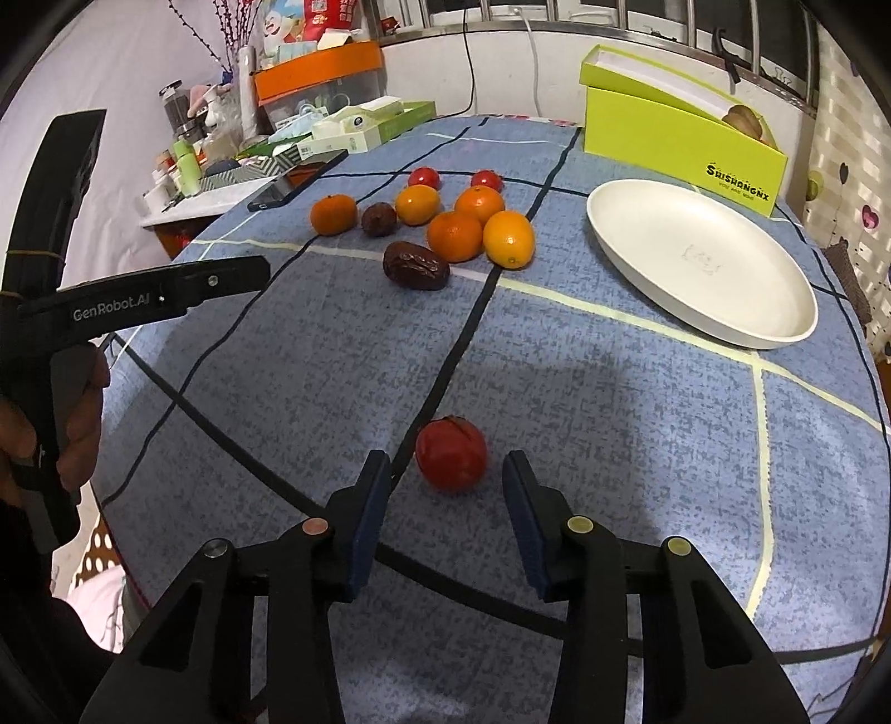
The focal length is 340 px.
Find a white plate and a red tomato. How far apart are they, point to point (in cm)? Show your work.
White plate: at (694, 255), depth ≈ 19.1 cm
Red tomato: at (450, 448), depth ≈ 11.8 cm
Offset in the image plane ≈ 21.4 cm
Depth offset = 19.1 - 11.8 = 7.3 cm
Distance = √(offset in the image plane² + depth offset²) = √(21.4² + 7.3²) = 22.6 cm
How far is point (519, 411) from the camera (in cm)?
14.4
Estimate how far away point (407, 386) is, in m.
0.160
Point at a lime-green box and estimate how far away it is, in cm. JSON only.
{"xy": [641, 124], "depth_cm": 27.1}
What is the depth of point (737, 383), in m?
0.132
